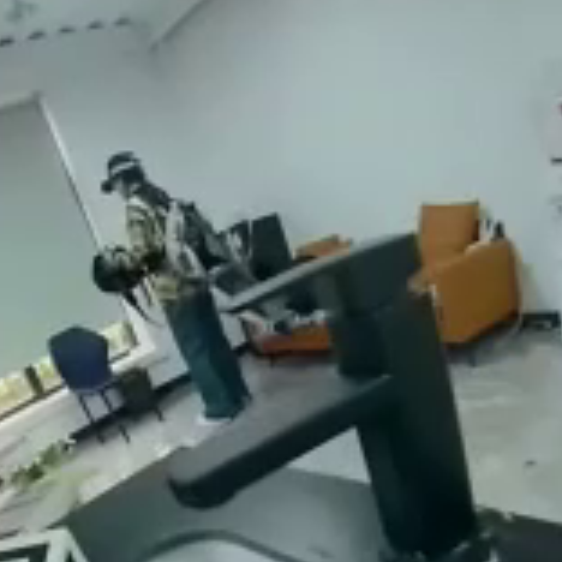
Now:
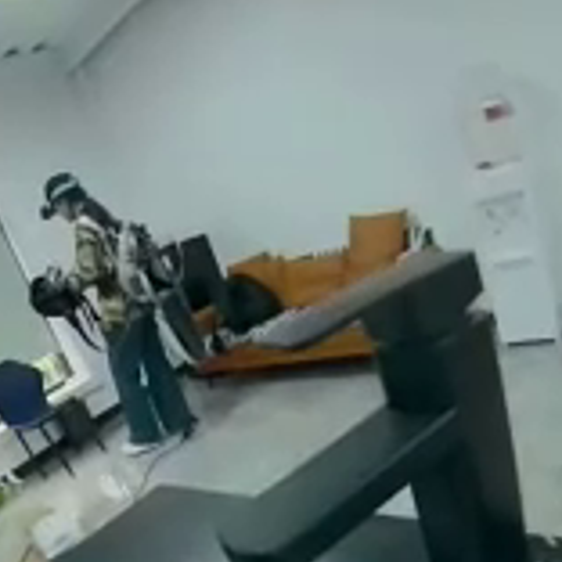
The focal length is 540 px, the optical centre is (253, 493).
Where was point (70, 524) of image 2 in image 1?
[110, 483]
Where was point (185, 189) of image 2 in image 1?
[262, 167]
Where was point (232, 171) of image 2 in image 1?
[306, 152]
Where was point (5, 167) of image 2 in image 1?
[84, 138]
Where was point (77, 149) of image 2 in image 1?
[156, 123]
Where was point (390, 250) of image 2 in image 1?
[460, 240]
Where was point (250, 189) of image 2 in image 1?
[326, 170]
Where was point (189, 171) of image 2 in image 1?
[267, 149]
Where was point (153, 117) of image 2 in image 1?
[231, 95]
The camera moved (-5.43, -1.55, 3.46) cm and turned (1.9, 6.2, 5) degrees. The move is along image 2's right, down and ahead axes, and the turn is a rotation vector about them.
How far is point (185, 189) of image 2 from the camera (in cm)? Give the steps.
Match in image 1: (262, 167)
Lens distortion: too large to triangulate
Depth ~ 365.2 cm
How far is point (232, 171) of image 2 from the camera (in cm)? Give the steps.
Match in image 1: (306, 152)
Lens distortion: too large to triangulate
Depth ~ 333.8 cm
